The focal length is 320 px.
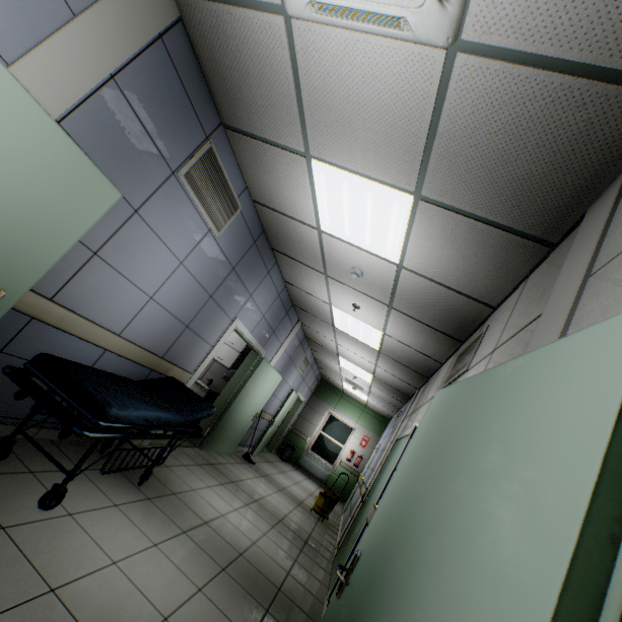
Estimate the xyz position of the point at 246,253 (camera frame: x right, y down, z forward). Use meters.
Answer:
(-0.90, -0.80, 4.48)

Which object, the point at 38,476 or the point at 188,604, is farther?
the point at 38,476

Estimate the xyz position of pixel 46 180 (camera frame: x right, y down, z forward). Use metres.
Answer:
(-1.61, -0.80, 1.96)

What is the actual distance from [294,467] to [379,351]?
7781mm

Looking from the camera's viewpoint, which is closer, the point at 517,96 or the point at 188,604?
the point at 517,96

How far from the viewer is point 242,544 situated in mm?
3582

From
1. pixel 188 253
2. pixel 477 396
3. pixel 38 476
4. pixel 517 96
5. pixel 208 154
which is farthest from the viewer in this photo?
pixel 188 253

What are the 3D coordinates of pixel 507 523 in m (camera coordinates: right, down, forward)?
(0.44, 0.48, 0.73)

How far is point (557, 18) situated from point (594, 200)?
939mm

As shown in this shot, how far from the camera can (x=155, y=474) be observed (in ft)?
12.6

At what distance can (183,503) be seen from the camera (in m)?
3.59

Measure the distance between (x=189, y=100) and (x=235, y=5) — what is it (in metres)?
0.88

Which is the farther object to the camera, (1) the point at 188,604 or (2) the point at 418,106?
(1) the point at 188,604

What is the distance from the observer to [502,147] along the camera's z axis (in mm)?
1858

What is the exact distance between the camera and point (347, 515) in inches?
282

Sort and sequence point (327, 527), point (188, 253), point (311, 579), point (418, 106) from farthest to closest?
1. point (327, 527)
2. point (311, 579)
3. point (188, 253)
4. point (418, 106)

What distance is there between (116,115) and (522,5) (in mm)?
2452

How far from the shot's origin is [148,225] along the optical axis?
2.95 metres

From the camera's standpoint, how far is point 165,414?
9.64 feet

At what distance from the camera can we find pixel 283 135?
277cm

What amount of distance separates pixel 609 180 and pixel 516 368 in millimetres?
1328

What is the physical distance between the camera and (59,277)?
249 cm

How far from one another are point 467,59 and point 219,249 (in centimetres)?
305
